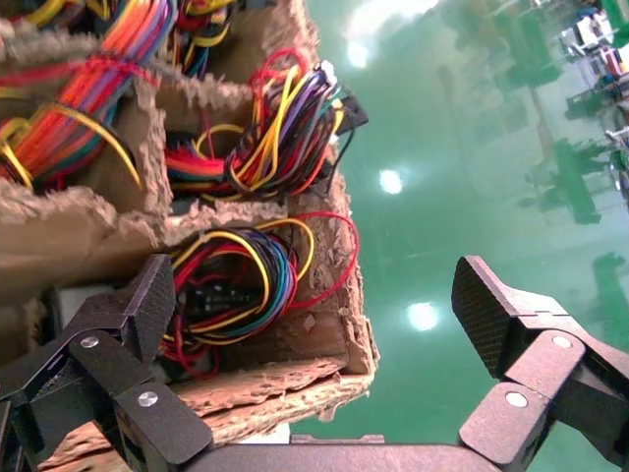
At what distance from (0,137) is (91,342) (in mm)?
123

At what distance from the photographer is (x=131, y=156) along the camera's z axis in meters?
0.18

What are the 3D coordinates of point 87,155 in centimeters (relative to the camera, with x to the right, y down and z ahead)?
(-9.9, -3.5, 18.1)

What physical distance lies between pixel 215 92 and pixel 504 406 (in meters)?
0.20

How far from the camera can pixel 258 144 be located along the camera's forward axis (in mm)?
210

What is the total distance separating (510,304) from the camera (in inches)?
4.70

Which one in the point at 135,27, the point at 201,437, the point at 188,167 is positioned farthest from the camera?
the point at 188,167

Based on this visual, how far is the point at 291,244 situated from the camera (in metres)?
0.24

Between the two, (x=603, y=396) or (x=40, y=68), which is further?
(x=40, y=68)

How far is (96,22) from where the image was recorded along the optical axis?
201mm

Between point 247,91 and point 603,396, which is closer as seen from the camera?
point 603,396

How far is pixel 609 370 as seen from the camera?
0.10m

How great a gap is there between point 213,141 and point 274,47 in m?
0.07

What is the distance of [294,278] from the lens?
0.22 m

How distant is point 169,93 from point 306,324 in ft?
0.46

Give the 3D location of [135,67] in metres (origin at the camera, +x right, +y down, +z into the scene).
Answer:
(-0.070, -0.066, 0.164)

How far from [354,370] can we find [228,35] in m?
0.22

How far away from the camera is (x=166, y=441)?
7.0 centimetres

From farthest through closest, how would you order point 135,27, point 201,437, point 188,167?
point 188,167 → point 135,27 → point 201,437

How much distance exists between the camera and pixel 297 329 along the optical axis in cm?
23.5

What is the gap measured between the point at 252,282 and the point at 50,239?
10.2cm

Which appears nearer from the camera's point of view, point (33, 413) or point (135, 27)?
point (33, 413)

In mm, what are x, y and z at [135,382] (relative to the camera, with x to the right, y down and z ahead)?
(-36, 29, 83)
